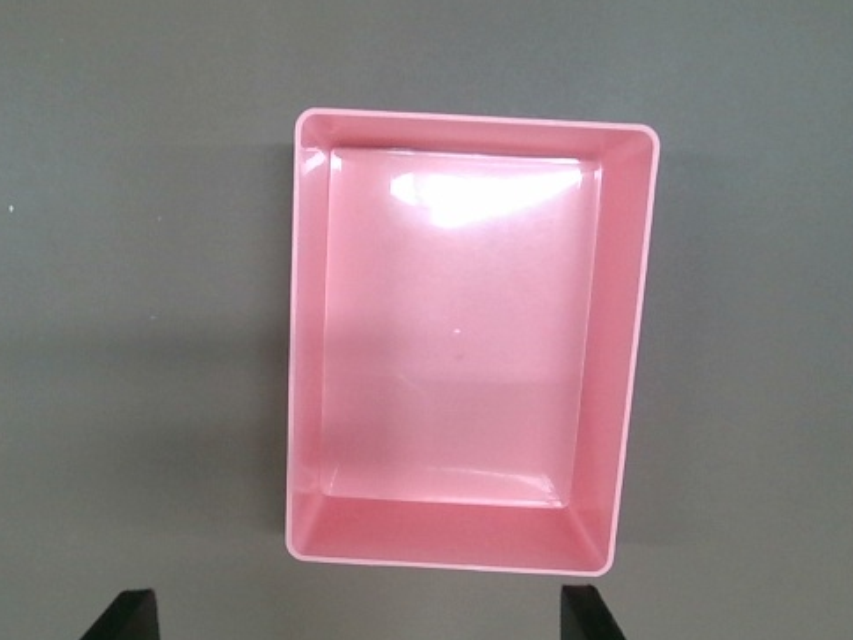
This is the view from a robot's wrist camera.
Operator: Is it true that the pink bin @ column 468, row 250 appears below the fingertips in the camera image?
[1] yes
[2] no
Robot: 2
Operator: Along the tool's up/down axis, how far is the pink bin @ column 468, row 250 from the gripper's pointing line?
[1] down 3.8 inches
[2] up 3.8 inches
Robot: 2
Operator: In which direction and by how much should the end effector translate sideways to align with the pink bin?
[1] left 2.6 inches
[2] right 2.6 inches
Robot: 2
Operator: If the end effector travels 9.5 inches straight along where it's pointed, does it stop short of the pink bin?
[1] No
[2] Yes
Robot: 2
